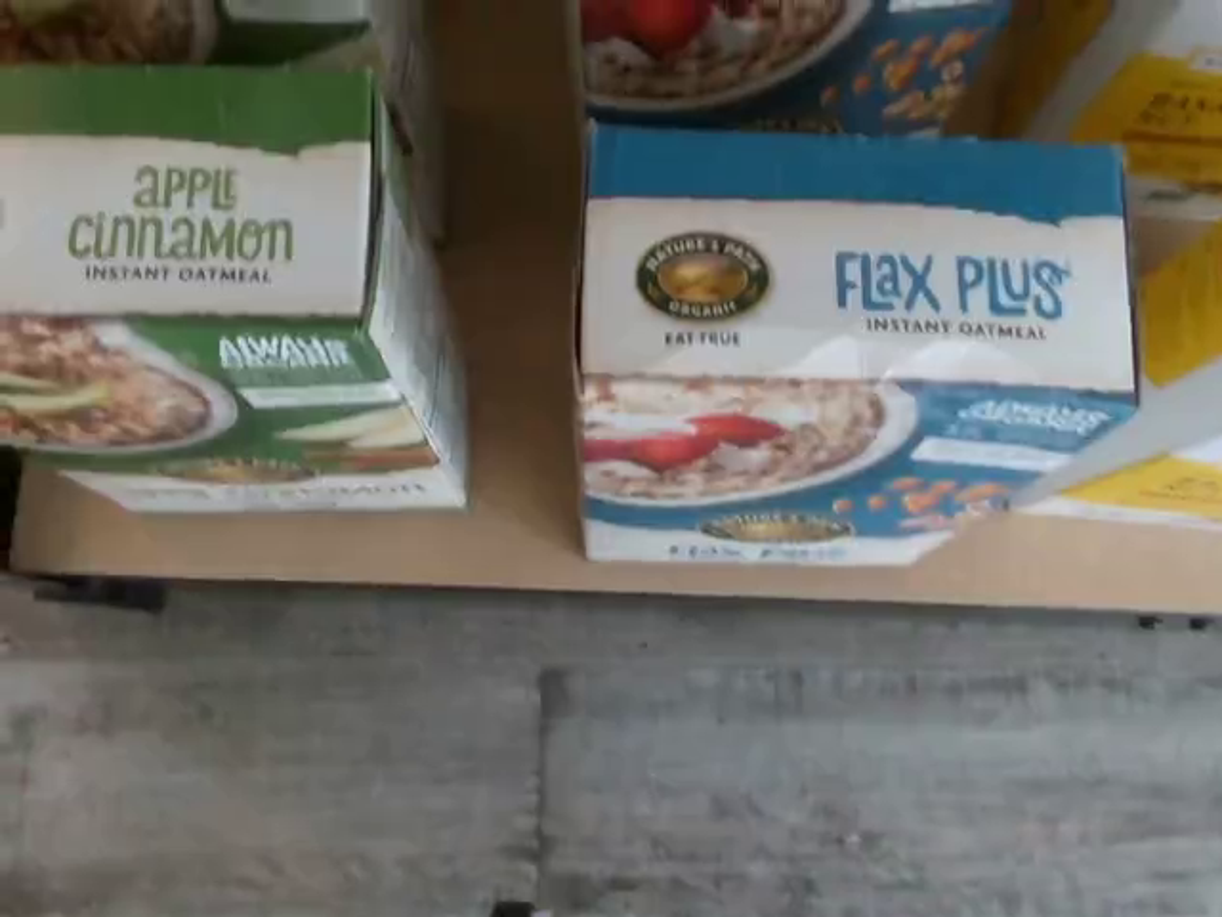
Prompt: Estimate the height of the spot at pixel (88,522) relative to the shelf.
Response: It's 0.000 m up.

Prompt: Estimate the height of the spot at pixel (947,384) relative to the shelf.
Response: It's 0.204 m up.

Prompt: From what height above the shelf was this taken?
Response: It's 0.447 m up.

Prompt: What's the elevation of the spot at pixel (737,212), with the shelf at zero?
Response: Its height is 0.203 m.

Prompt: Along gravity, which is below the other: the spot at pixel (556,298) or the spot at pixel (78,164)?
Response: The spot at pixel (556,298) is lower.

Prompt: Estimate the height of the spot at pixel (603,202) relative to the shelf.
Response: Its height is 0.200 m.

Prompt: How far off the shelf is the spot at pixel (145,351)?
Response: It's 0.196 m up.

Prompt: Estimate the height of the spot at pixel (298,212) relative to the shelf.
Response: It's 0.202 m up.

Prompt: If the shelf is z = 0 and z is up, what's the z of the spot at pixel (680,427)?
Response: It's 0.177 m up.

